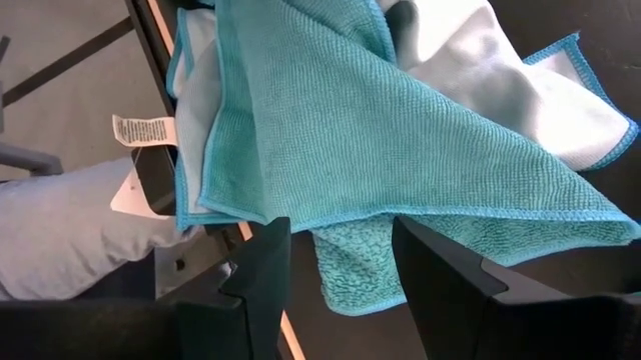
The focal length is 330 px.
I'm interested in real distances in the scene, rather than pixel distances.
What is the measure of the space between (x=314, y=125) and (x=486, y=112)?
0.318ft

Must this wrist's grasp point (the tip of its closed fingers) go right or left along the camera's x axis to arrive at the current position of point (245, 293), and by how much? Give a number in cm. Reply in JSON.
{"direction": "left", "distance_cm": 2.4}

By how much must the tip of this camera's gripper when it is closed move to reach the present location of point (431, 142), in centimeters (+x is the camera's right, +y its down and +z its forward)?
(4.2, -3.6, 4.3)

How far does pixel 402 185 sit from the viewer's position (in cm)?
16.2

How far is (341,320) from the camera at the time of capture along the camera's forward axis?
0.207 meters

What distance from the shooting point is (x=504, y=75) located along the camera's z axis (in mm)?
176

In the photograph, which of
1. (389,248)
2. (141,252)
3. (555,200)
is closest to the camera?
(555,200)

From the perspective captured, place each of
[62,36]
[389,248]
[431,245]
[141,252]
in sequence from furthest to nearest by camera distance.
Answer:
[62,36], [141,252], [389,248], [431,245]

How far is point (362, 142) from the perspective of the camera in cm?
16.8

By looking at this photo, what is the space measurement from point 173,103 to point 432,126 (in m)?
0.200

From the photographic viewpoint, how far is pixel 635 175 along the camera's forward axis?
0.596ft

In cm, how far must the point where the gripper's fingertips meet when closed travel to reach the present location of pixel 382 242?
7.8

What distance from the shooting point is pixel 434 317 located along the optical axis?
7.8 cm

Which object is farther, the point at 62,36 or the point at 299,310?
the point at 62,36

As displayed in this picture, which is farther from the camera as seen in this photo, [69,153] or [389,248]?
[69,153]

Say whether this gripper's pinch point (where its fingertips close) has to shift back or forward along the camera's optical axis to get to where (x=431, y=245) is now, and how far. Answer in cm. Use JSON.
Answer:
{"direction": "back", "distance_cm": 2.8}

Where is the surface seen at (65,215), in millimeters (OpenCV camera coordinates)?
(-384, 54, 490)

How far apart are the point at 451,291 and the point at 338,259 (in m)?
0.120

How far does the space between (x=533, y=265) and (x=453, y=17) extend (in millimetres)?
148

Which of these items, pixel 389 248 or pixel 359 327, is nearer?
pixel 389 248

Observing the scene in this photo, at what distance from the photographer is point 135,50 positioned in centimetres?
122.4

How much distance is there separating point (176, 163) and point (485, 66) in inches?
7.34

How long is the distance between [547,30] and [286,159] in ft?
0.599

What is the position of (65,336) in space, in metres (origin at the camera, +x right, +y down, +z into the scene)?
(-0.027, 0.017, 0.034)

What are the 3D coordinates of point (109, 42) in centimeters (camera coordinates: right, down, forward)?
(-81.1, -53.5, 125.7)

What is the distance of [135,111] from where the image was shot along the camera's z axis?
3.880 ft

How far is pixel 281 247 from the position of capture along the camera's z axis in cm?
8.5
